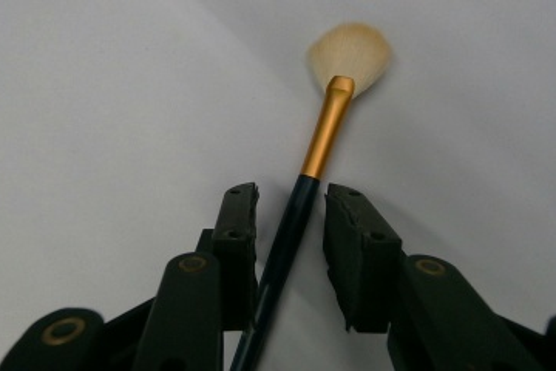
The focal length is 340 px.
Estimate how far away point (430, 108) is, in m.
0.111
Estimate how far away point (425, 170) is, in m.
0.108
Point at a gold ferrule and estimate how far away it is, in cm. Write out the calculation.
Pixel: (340, 85)
Edge pixels: (311, 175), (343, 78)
Apparent span = sqrt((343 - 311)^2 + (175 - 78)^2) = 102 px
Actual span ≈ 3.4 cm
Depth = focal length * actual span / apparent span = 340 * 3.4 / 102 = 11.3 cm
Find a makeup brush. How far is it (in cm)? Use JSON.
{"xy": [349, 53], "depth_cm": 11.2}
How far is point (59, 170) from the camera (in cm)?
12.6
